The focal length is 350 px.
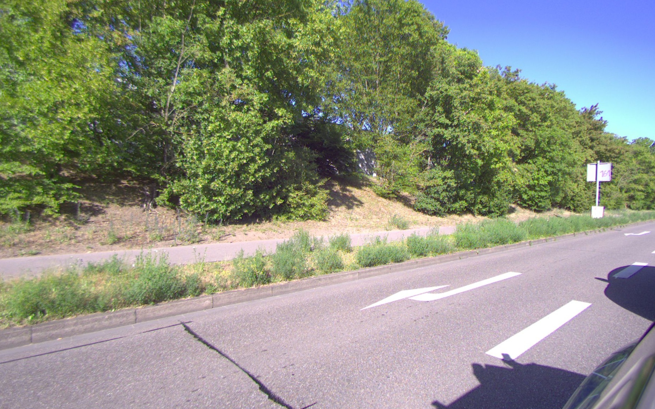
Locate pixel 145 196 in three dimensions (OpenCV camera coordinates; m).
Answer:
(-5.38, -0.24, 10.24)

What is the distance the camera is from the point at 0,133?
792 cm

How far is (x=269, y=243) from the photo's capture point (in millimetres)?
9418

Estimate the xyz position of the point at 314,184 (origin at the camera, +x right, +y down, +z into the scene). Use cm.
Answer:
(-52, -76, 1351)

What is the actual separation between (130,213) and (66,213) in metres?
1.44

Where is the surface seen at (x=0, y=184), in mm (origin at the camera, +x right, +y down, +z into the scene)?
(-7624, -453, 8016)

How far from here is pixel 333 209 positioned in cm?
1473

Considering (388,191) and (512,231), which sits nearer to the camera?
(512,231)

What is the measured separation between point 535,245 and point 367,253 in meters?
8.58

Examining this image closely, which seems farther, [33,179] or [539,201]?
[539,201]

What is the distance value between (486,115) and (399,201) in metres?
6.14

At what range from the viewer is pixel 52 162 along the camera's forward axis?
9392 mm

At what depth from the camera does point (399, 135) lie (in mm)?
22444

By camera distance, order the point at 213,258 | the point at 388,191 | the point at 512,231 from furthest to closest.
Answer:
1. the point at 388,191
2. the point at 512,231
3. the point at 213,258

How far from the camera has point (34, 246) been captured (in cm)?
716

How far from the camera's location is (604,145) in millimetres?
36950

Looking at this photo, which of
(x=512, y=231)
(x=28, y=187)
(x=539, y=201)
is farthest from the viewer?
(x=539, y=201)

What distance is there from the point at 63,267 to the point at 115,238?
3100 millimetres

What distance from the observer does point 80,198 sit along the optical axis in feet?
28.4

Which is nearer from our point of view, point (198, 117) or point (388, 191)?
point (198, 117)

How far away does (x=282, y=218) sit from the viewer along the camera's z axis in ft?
39.8

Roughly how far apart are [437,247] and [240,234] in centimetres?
551

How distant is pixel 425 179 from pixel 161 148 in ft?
40.6
